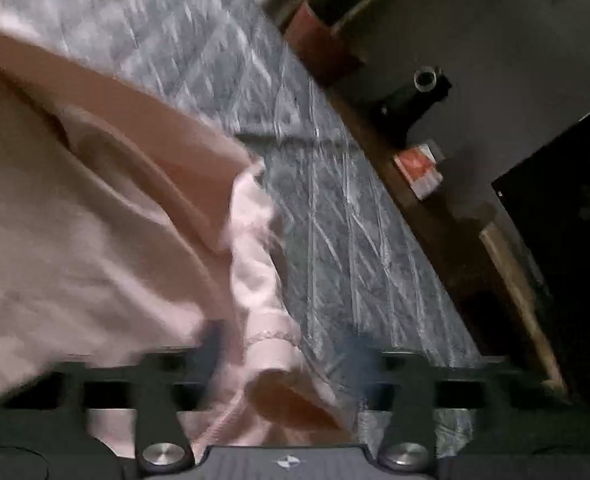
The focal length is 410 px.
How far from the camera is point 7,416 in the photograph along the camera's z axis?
2.40 inches

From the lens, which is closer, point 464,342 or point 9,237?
point 9,237

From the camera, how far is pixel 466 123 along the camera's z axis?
48.45 inches

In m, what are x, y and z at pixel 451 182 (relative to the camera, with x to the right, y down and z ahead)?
(0.526, -0.193, 1.306)

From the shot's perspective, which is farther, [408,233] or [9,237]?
[408,233]

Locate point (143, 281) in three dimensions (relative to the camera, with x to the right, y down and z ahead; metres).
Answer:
(-0.071, 0.020, 0.186)

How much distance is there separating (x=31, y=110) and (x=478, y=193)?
131.6cm

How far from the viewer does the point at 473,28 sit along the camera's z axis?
1.13 m

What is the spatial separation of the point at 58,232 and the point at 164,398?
0.14 m

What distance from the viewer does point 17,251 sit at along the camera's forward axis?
0.16 m

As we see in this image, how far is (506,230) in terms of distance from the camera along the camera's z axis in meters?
1.10

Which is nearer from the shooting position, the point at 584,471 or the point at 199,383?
the point at 584,471

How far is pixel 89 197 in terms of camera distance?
0.19 metres

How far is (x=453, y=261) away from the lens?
3.141ft

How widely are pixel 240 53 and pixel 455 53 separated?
103.6 centimetres

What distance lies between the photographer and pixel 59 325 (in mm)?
156

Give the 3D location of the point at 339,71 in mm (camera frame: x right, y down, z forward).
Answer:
(129, -484, 1114)

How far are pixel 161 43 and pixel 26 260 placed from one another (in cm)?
25.7

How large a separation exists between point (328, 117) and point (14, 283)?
431mm

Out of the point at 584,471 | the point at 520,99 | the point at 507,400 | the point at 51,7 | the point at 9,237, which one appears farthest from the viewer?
the point at 520,99

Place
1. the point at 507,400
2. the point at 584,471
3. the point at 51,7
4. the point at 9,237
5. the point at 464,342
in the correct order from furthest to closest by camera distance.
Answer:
the point at 464,342 > the point at 51,7 > the point at 9,237 > the point at 507,400 > the point at 584,471

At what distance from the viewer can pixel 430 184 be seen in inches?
43.49

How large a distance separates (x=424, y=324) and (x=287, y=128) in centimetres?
24.4
